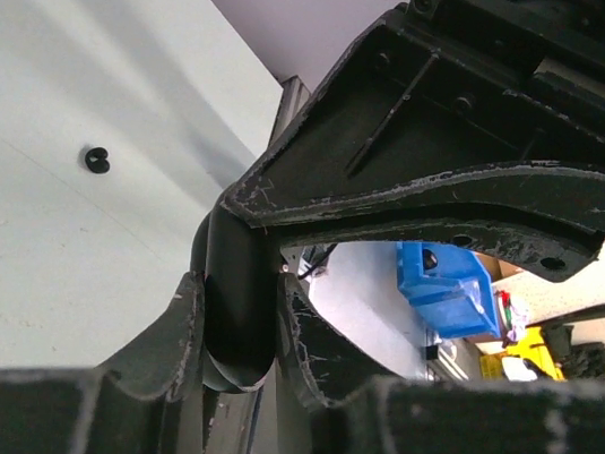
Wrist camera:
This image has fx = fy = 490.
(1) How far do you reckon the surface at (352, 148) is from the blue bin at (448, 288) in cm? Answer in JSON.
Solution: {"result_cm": 81.9}
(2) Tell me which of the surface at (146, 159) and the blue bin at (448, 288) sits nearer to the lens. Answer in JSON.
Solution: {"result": "surface at (146, 159)"}
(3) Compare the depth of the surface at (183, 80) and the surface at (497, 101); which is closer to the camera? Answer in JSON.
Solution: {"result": "surface at (497, 101)"}
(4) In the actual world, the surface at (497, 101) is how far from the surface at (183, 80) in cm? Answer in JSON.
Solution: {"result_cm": 52.2}
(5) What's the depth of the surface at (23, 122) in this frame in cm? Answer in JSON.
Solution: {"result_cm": 40.1}
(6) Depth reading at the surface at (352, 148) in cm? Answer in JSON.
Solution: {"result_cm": 15.2}
